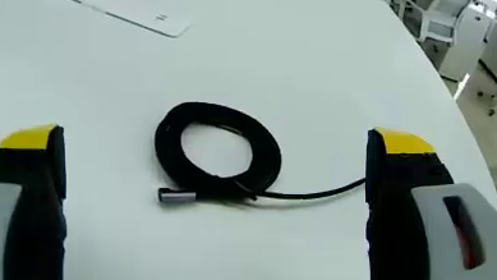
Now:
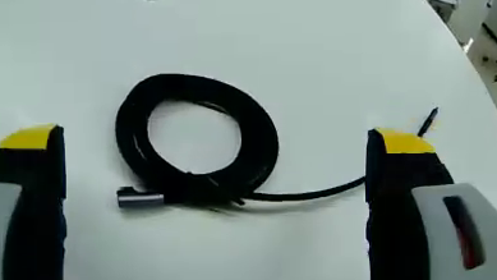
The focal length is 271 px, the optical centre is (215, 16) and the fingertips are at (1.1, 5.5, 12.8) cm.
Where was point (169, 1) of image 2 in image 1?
[188, 39]
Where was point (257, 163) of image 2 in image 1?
[266, 170]
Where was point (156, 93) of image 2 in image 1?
[185, 118]
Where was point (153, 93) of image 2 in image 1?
[184, 118]
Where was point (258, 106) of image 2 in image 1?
[265, 130]
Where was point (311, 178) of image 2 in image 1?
[308, 184]
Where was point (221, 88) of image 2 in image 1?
[236, 115]
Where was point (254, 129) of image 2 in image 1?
[262, 147]
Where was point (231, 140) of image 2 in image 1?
[245, 153]
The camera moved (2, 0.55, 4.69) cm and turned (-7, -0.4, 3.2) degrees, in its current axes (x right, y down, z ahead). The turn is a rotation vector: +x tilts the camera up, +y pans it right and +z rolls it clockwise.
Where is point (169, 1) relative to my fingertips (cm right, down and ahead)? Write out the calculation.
In image 1: (188, 39)
Lens distortion: small
With the camera's turn undone = (188, 39) rotated by (7, 0.4, -3.2) degrees = (190, 7)
Disparity in x = 190 - 169 = 21 px
Pixels from centre = 190 - 215 = -25 px
Depth = (focal length * move right - pixels from centre * move ahead) / disparity = (271 * 2 - (-25) * 4.69) / 21 = (542 - (-117.25)) / 21 = 659.25 / 21 = 31.4 cm
Right of the camera = (x - centre x) * depth / focal length = (169 - 215) * 31.4 / 271 = -5.3 cm
Down from the camera = (y - centre y) * depth / focal length = (1 - 16) * 31.4 / 271 = -1.7 cm
Offset = (right, down, depth) - fingertips = (-5.3, -1.7, 31.4) - (1.1, 5.5, 12.8) = (-6.4, -7.2, 18.6) cm
Would closing now pinch that exact spot? no
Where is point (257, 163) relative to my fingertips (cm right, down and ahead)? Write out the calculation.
In image 1: (266, 170)
Lens distortion: too large to triangulate
Estimated depth ≈ 13.4 cm
Right of the camera ≈ 2.4 cm
Down from the camera ≈ 8.2 cm
Offset = (right, down, depth) - fingertips = (2.4, 8.2, 13.4) - (1.1, 5.5, 12.8) = (1.3, 2.7, 0.6) cm
Would closing now pinch that exact spot? no
